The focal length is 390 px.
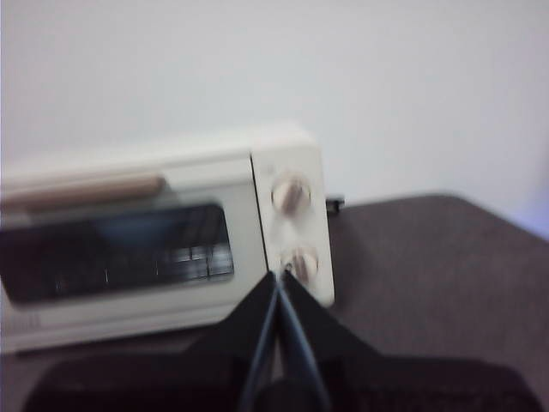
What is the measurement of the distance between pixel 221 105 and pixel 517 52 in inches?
22.13

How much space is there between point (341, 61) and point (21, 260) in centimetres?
58.7

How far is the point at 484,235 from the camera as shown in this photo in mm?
592

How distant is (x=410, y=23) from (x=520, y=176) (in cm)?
40.0

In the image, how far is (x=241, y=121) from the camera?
735 millimetres

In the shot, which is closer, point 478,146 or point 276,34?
point 276,34

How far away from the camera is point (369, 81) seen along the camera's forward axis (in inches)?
28.72

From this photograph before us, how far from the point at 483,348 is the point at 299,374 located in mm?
340

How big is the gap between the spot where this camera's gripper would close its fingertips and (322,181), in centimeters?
24.1

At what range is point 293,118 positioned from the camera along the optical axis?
2.440ft

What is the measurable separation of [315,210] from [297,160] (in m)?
0.054

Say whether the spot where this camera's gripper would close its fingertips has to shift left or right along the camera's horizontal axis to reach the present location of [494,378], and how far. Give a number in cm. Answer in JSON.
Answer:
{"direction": "right", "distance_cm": 3.1}

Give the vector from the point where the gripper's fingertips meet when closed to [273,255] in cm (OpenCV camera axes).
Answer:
(-0.8, 2.5, 25.4)

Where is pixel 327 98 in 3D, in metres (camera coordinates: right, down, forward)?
(0.087, -0.203, 0.735)

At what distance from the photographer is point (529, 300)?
1.389 ft

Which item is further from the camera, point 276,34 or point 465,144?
point 465,144

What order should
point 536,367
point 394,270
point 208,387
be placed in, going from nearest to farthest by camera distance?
1. point 208,387
2. point 536,367
3. point 394,270

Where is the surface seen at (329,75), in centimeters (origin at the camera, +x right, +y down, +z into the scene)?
(9.0, -24.1, 72.0)

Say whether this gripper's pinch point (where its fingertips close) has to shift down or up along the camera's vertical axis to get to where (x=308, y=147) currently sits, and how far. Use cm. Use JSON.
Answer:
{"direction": "up", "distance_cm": 7.9}

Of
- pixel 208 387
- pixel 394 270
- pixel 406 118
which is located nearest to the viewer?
pixel 208 387

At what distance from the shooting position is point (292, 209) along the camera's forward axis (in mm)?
370

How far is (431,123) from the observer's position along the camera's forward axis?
76.8cm

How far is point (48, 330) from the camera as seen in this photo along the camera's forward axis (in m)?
0.393

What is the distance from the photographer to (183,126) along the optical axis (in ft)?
2.382

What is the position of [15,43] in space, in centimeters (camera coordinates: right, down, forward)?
(-44.5, -27.1, 64.6)

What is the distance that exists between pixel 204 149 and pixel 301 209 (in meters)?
0.108
